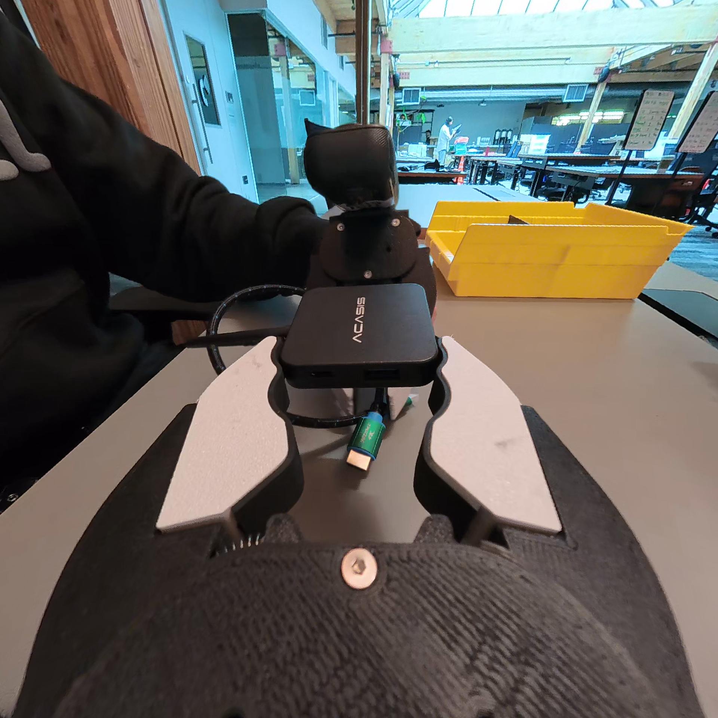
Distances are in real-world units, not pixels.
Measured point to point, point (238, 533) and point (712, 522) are twenty-seven centimetres apart.
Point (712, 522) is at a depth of eighteen centimetres.
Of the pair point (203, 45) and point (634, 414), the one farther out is point (203, 45).
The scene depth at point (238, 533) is six centimetres.
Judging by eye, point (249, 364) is eleven centimetres from the camera.
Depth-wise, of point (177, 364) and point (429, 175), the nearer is point (177, 364).
